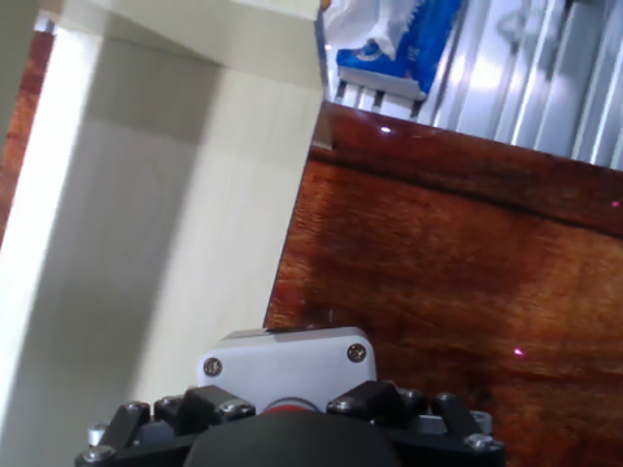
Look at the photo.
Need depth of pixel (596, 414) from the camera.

About 59.1cm

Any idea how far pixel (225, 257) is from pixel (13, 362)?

About 14.4cm

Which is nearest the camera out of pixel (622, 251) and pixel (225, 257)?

Pixel (225, 257)

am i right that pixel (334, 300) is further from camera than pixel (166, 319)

Yes

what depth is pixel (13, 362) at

About 35.3cm

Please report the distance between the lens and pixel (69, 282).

About 35.1cm

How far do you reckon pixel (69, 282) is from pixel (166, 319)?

About 6.3cm

